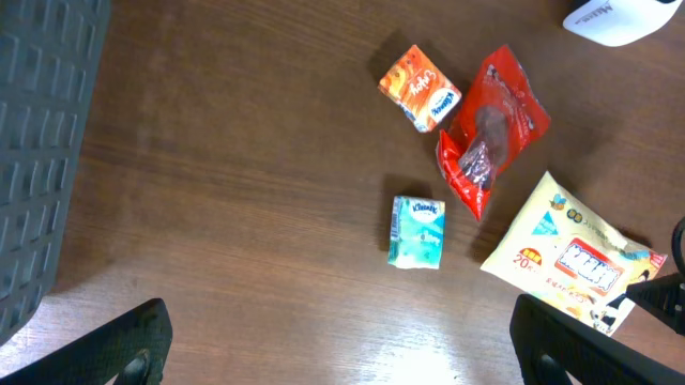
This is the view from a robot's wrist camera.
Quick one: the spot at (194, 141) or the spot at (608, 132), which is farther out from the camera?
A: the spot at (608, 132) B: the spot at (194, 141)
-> A
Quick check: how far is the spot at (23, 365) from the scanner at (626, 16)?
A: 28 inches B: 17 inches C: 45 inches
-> A
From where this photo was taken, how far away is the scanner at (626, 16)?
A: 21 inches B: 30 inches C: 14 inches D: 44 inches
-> C
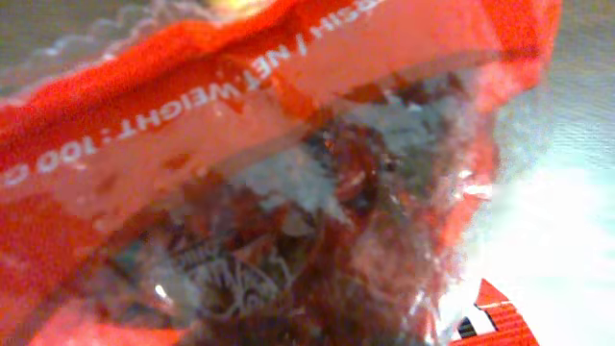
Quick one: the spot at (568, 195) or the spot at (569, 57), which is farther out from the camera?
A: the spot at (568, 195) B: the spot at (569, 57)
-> A
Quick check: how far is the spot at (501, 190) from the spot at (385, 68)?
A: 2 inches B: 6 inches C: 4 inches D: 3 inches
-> C
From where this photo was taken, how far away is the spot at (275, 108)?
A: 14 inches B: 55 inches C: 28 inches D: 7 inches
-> D
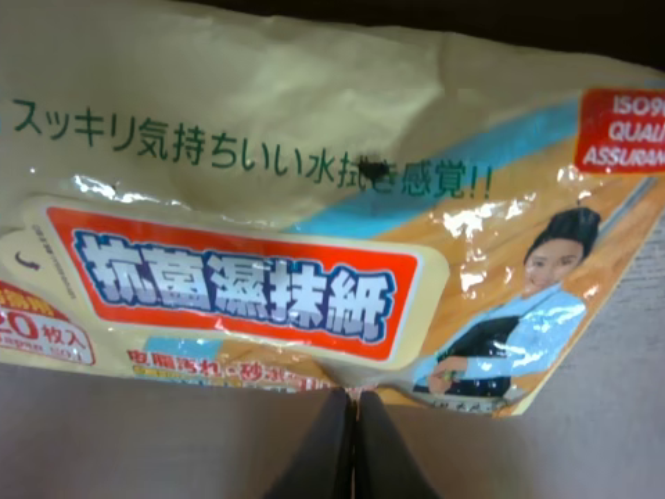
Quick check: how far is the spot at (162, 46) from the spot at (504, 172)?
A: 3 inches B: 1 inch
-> A
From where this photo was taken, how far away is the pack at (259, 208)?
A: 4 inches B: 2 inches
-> A
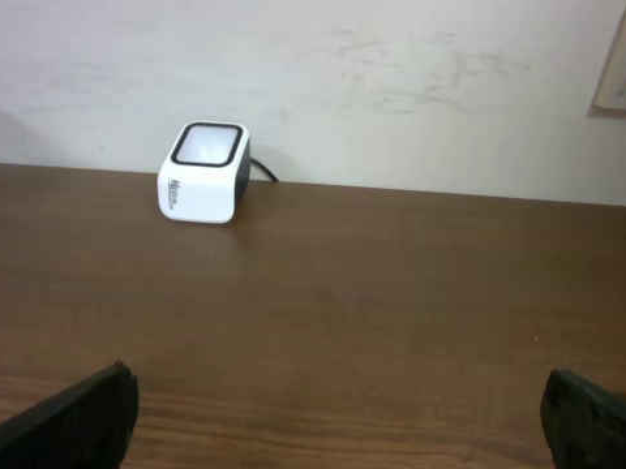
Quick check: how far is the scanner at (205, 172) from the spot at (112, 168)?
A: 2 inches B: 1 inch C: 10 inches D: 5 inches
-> C
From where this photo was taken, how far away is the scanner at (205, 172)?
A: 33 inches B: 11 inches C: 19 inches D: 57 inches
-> C
